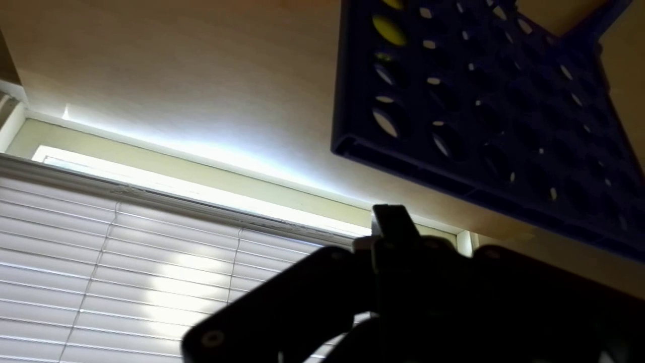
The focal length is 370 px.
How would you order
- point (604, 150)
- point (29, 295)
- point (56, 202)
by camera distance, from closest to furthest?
point (604, 150) → point (29, 295) → point (56, 202)

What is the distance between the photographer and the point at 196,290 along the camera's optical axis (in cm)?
56.2

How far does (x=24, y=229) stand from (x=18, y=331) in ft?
0.442

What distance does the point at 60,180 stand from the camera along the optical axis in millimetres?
547

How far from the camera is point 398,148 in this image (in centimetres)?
16.7

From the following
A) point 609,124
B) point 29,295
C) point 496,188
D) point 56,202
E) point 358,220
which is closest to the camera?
point 496,188

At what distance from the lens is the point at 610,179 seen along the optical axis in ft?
0.851

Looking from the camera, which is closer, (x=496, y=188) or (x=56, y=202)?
(x=496, y=188)

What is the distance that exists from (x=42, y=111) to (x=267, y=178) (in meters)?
0.359

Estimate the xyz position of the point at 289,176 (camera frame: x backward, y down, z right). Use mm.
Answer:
(-662, -13, -62)

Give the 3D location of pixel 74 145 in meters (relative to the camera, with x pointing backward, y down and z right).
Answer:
(-0.621, -0.064, -0.419)

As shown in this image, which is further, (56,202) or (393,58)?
(56,202)

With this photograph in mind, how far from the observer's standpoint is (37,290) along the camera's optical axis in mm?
480

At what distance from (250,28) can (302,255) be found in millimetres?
395

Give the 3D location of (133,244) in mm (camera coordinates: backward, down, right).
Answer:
(-552, 90, -285)

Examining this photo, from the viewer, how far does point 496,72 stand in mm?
246

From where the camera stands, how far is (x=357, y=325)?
0.311 ft

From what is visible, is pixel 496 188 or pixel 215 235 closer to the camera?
pixel 496 188

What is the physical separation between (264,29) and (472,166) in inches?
11.66

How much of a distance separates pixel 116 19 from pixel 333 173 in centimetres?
37.7

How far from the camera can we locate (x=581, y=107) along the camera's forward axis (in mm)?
285

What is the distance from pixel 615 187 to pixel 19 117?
2.524ft

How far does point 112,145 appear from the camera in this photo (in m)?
0.643
